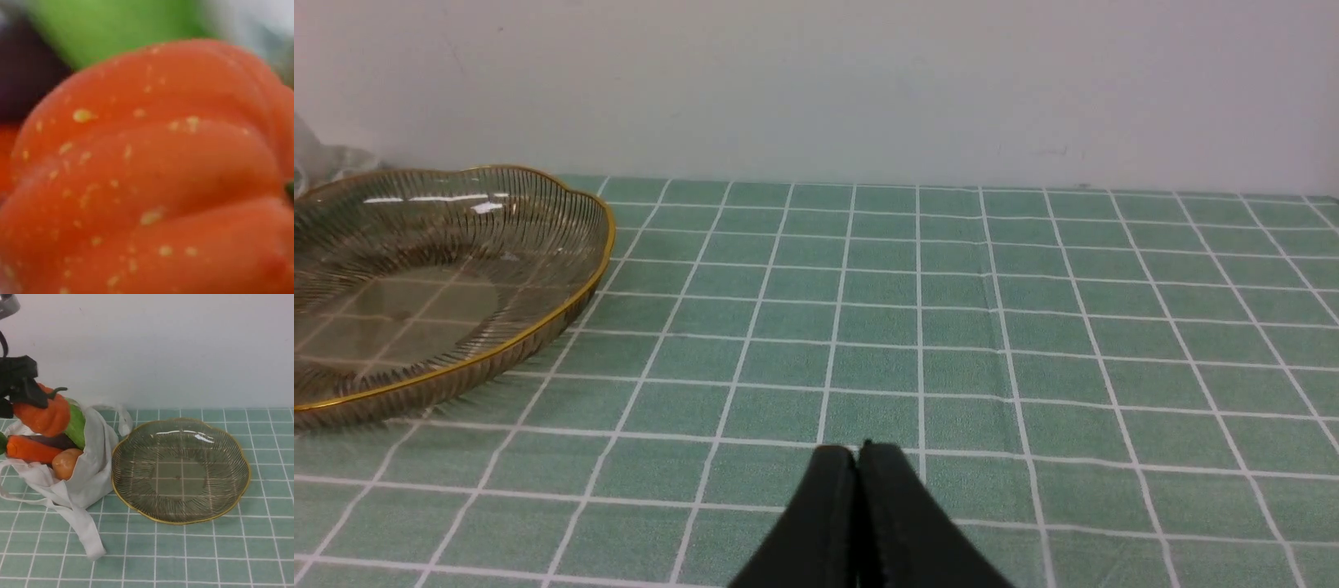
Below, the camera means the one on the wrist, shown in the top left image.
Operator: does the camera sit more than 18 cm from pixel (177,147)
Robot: no
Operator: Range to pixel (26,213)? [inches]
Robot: 4.1
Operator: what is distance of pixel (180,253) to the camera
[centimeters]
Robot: 9.4
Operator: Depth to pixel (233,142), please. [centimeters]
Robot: 10.2
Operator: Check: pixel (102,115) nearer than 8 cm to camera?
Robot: no
